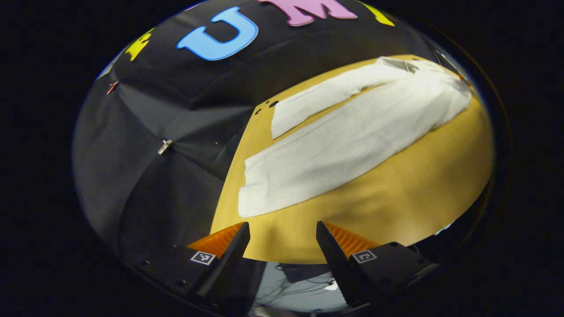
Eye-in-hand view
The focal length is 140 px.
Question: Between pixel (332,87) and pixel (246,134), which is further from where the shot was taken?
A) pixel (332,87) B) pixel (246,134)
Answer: B

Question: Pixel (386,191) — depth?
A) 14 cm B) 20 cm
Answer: A

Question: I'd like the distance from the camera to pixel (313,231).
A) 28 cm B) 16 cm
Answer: B

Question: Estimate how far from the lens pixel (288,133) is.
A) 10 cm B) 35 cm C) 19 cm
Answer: B

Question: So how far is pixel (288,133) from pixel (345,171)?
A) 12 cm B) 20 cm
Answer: B

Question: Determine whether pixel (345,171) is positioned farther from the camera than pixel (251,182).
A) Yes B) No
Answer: B

